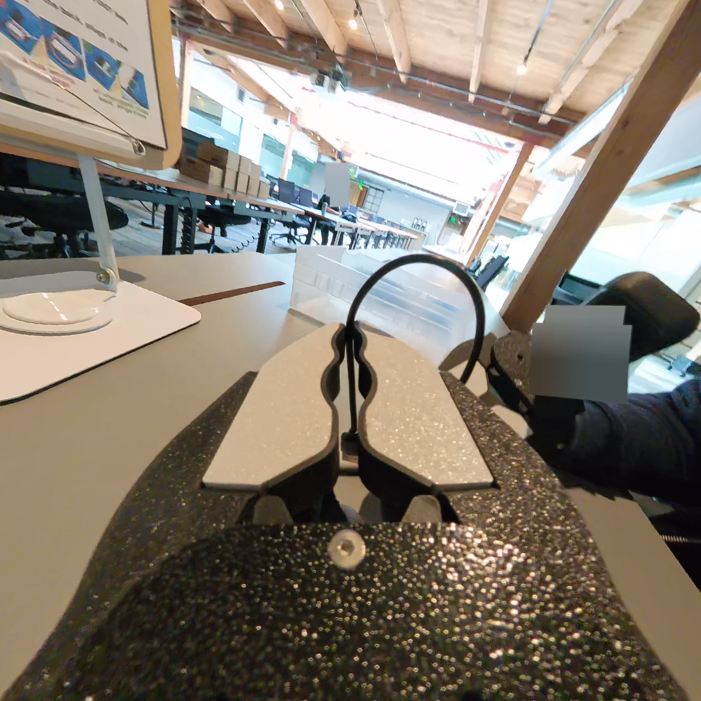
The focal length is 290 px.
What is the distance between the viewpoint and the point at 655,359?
4399mm

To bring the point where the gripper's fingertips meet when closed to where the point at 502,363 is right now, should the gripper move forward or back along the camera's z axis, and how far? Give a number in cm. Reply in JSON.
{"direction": "forward", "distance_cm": 7.2}

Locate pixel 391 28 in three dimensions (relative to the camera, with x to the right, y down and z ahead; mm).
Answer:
(551, -4321, 3948)

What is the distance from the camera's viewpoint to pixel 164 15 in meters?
0.318

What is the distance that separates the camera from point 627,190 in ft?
12.969

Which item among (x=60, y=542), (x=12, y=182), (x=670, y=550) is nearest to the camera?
(x=60, y=542)

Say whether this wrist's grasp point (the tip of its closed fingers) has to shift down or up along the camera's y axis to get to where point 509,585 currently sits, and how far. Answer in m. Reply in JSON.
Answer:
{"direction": "down", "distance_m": 0.047}

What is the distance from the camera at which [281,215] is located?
2867mm

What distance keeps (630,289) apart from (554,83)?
6.326 m

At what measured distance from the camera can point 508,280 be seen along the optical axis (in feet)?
16.195

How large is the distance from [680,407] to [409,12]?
5876mm

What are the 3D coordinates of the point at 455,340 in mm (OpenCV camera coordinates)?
(149, -14, 418)

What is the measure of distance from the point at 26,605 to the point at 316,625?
16.2 cm

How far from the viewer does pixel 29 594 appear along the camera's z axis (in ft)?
0.399

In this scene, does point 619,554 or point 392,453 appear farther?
point 619,554

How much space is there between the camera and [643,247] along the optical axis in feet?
9.980

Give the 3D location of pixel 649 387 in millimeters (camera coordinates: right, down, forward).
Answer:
(3853, 478, 3792)

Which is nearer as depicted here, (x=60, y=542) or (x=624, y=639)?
(x=624, y=639)

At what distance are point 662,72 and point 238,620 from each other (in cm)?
210.1

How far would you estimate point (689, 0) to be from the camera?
1131 mm

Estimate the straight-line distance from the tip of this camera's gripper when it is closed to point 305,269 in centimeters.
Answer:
34.8

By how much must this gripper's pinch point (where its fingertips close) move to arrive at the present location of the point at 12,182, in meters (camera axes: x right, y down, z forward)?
(-1.349, -0.658, 1.030)

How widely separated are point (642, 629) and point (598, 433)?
15.8 cm

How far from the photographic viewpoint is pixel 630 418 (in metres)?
0.317

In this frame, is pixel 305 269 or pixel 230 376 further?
pixel 305 269

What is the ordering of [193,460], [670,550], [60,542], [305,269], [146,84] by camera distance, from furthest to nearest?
1. [305,269]
2. [146,84]
3. [670,550]
4. [60,542]
5. [193,460]

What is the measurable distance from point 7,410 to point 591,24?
5.411 metres
